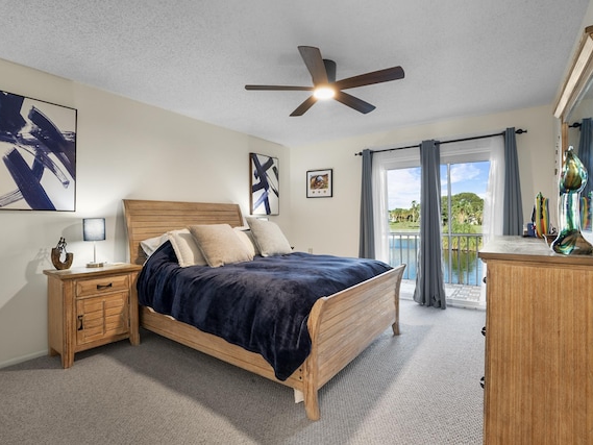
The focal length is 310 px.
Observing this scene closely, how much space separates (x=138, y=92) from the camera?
10.8 ft

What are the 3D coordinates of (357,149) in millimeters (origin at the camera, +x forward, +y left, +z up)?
(5080, -1010, 1198)

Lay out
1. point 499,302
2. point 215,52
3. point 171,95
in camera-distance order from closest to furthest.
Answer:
point 499,302 < point 215,52 < point 171,95

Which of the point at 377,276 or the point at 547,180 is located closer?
the point at 377,276

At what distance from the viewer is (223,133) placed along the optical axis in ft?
14.9

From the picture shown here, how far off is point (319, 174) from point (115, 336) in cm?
383

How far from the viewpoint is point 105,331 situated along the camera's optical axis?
283cm

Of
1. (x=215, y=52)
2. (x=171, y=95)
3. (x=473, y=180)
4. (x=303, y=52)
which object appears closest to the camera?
(x=303, y=52)

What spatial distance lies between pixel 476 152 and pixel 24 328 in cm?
537

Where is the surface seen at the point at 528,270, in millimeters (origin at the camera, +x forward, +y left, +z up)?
(1224, -921, -190)

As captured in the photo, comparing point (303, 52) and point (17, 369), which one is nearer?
point (303, 52)

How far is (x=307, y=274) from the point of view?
97.3 inches

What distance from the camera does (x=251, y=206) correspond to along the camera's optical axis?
16.2 ft

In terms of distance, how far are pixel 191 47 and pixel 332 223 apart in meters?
3.55

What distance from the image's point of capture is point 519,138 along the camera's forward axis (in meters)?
3.84

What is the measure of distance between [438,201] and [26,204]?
181 inches

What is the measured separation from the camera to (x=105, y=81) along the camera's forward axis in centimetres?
305

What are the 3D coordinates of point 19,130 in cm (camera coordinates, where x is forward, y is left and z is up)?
(268, 240, 79)

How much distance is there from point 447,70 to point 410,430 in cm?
288

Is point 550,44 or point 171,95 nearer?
point 550,44

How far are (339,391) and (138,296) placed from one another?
6.96ft

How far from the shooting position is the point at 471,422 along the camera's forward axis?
6.08 feet

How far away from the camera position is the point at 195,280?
260 cm
